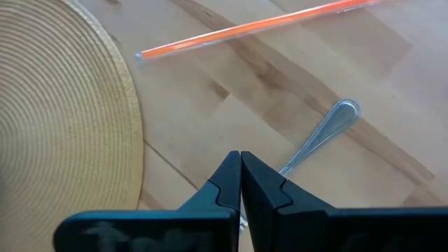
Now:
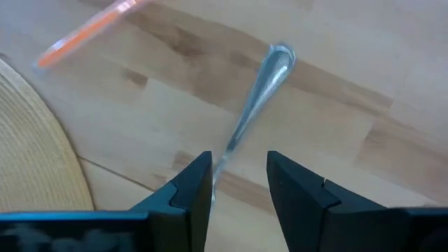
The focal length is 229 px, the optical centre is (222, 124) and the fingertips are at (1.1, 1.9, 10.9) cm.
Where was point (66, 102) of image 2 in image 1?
[152, 92]
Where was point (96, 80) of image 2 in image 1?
[185, 82]
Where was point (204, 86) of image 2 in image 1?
[274, 114]
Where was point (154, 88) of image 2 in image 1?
[231, 103]
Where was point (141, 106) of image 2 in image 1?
[215, 115]
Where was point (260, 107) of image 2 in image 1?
[318, 146]
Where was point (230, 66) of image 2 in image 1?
[302, 105]
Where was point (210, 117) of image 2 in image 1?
[271, 142]
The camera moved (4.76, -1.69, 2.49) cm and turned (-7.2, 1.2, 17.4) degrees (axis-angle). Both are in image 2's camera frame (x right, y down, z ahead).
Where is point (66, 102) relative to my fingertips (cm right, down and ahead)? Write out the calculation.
Same point in image 1: (152, 92)
Lens distortion: small
Corrected for the turn = (152, 92) rotated by (7.2, -1.2, -17.4) degrees = (134, 86)
Parallax in x = 134 - 66 = 68 px
Pixels from centre = 134 - 222 = -88 px
Depth = (focal length * move right - pixels from centre * move ahead) / parallax = (229 * 4.76 - (-88) * 2.49) / 68 = (1090.04 - (-219.12)) / 68 = 1309.16 / 68 = 19.3 cm
Right of the camera ~ -13.4 cm
Down from the camera ~ -1.9 cm
From the fingertips = (right, down, depth) - fingertips = (-13.4, -1.9, 19.3) - (1.1, 1.9, 10.9) = (-14.5, -3.8, 8.4) cm
If I closed now, would that point be between the fingertips? no
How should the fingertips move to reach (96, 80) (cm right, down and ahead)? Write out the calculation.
Same point in image 1: (185, 82)
Lens distortion: small
Corrected for the turn = (185, 82) rotated by (7.2, -1.2, -17.4) degrees = (163, 66)
Parallax in x = 163 - 96 = 67 px
Pixels from centre = 163 - 222 = -59 px
Depth = (focal length * move right - pixels from centre * move ahead) / parallax = (229 * 4.76 - (-59) * 2.49) / 67 = (1090.04 - (-146.91)) / 67 = 1236.95 / 67 = 18.5 cm
Right of the camera = (x - centre x) * depth / focal length = (96 - 222) * 18.5 / 229 = -10.2 cm
Down from the camera = (y - centre y) * depth / focal length = (80 - 124) * 18.5 / 229 = -3.6 cm
From the fingertips = (right, down, depth) - fingertips = (-10.2, -3.6, 18.5) - (1.1, 1.9, 10.9) = (-11.3, -5.5, 7.6) cm
If I closed now, would that point be between the fingertips? no
